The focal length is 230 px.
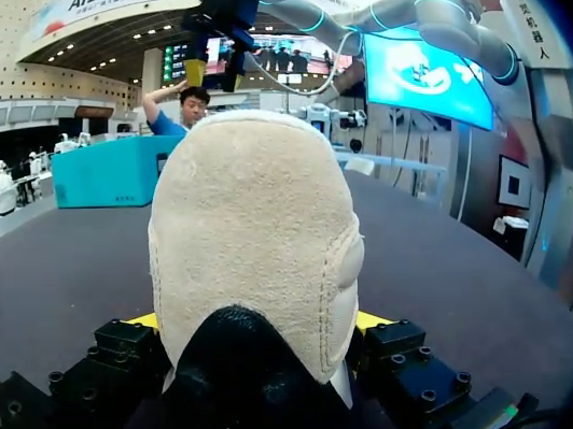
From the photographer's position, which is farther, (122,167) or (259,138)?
(122,167)

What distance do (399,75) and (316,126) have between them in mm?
1826

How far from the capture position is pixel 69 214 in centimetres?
32.1

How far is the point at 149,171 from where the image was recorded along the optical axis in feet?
1.308

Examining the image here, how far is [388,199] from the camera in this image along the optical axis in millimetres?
508

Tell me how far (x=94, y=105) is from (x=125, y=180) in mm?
7483

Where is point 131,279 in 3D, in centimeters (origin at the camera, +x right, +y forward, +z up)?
(-14.0, 16.8, -5.9)

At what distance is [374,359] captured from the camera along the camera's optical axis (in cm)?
6.5

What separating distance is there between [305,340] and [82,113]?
25.286 feet

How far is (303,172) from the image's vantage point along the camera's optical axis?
0.214 feet

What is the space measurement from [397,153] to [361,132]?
138.6cm

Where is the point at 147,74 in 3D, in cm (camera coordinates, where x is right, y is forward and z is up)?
(-369.2, 453.5, 396.2)

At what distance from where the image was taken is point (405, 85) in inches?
47.81

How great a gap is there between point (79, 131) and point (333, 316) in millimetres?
7488

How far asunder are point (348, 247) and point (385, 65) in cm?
168.3

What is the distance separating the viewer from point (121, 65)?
14.355 feet

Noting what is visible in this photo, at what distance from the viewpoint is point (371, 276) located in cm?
19.9

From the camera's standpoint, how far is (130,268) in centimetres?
18.3

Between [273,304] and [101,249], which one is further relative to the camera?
[101,249]

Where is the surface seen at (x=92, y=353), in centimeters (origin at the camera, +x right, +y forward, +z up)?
(-6.6, 4.6, -4.8)

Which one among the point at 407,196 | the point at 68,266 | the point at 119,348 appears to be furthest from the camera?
the point at 407,196

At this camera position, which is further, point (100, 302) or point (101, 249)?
point (101, 249)

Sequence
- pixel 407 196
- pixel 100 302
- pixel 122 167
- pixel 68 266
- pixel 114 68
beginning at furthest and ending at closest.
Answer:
1. pixel 114 68
2. pixel 407 196
3. pixel 122 167
4. pixel 68 266
5. pixel 100 302
